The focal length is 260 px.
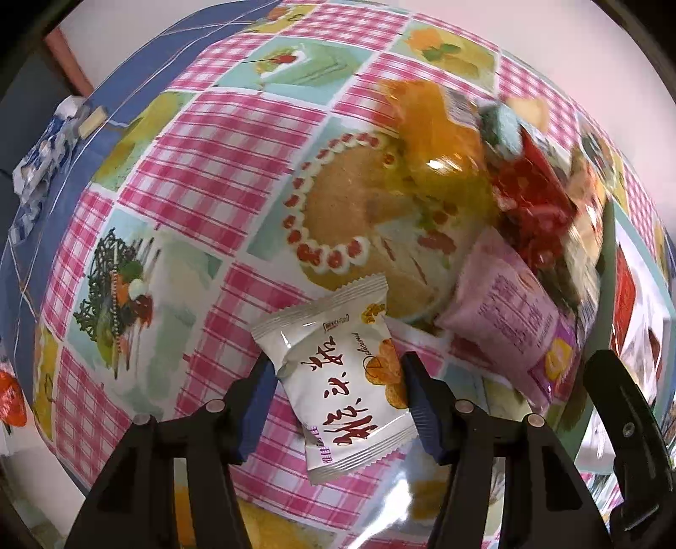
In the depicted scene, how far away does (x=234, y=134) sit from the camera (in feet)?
0.47

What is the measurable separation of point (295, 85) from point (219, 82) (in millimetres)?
74

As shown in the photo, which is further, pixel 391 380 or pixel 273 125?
pixel 273 125

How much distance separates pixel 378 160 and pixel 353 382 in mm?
125

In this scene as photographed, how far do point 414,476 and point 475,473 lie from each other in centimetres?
8.6

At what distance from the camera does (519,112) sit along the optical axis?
0.14 m

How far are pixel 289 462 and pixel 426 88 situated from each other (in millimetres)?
218

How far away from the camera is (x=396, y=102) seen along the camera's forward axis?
0.12 m

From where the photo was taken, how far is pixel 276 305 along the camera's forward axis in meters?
0.13

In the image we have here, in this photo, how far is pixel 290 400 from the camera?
0.322 feet

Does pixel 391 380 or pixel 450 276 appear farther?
pixel 450 276

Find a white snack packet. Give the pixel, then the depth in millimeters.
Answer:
(338,372), 100 millimeters

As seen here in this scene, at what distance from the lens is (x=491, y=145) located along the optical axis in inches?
5.01

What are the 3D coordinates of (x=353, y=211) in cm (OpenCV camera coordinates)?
(0.9, -4.2, 13.6)

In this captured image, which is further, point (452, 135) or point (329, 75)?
point (329, 75)

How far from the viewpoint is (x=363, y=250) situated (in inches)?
5.20

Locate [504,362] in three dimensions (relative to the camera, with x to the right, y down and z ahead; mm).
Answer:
(77, 33, 98)

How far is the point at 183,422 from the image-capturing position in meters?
0.07
